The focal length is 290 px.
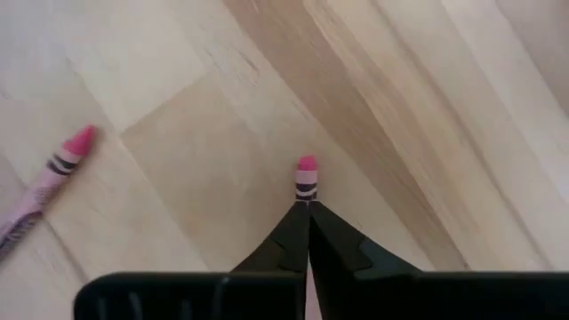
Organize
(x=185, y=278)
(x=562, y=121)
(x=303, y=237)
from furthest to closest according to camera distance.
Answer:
1. (x=562, y=121)
2. (x=303, y=237)
3. (x=185, y=278)

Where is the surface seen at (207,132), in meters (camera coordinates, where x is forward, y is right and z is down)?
(0.116, -0.031, -0.012)

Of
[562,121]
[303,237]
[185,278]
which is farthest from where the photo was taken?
[562,121]

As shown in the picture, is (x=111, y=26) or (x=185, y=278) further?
(x=111, y=26)

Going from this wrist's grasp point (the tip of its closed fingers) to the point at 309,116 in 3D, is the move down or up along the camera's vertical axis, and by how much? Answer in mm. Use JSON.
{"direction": "up", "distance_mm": 36}

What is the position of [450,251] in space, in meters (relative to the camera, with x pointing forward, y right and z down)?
(0.115, 0.067, 0.036)

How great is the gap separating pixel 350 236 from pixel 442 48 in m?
0.086

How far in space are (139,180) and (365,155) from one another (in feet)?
0.304

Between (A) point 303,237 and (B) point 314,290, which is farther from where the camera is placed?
(B) point 314,290

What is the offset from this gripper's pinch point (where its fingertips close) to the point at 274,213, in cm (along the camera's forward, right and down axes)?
(0.7, -1.4, 0.3)

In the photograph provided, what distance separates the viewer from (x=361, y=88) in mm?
114

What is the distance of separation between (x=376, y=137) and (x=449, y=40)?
0.048 metres

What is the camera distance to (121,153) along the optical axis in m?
0.118

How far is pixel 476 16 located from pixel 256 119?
0.314 feet

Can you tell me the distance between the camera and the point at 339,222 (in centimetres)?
8.5

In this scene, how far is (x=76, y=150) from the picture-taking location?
0.372 feet

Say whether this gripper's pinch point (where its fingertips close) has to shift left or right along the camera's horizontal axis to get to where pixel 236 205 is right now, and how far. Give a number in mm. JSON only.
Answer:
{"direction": "left", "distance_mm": 30}

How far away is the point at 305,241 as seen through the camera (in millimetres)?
73

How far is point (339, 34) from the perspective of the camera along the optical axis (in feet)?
0.373

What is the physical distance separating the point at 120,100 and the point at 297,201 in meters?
0.083

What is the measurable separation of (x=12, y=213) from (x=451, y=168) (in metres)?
0.179

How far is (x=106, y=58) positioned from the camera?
11.7 cm

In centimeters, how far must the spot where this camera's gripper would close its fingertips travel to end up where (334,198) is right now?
1.2

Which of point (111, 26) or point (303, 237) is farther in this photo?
point (111, 26)

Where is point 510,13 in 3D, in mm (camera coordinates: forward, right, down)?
(111, 89, -58)

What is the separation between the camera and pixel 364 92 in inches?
4.49

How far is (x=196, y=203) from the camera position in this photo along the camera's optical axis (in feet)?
0.385
